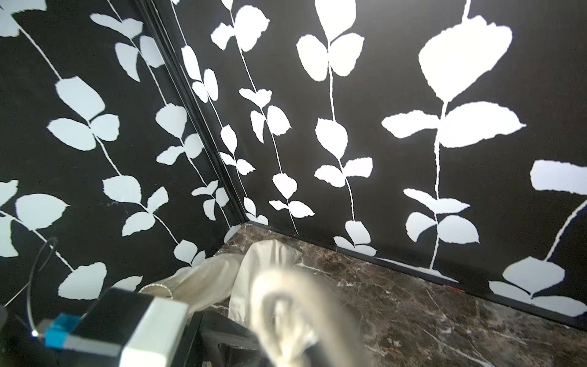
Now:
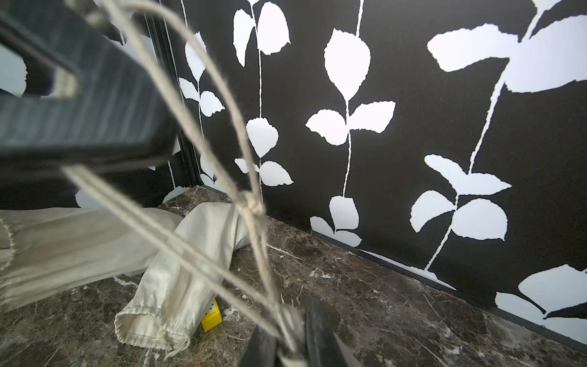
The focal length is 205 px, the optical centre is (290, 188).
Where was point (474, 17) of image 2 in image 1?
[405, 107]
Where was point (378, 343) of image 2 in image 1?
[389, 330]
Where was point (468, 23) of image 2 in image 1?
[403, 110]
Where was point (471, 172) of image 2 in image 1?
[439, 198]
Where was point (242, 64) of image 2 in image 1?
[262, 142]
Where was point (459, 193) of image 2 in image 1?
[435, 212]
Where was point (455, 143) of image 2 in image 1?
[421, 180]
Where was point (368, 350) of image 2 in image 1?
[382, 336]
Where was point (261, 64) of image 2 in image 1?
[274, 141]
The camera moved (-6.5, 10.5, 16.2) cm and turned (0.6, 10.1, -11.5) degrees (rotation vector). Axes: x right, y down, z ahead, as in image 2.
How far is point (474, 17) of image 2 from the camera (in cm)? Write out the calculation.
Same point in image 1: (405, 107)
Lens distortion: small, but non-square pixels can throw off triangulation
Estimated depth: about 26.3 cm
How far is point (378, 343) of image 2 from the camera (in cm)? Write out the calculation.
Same point in image 1: (389, 330)
Lens distortion: small, but non-square pixels can throw off triangulation
Estimated depth: about 32.6 cm
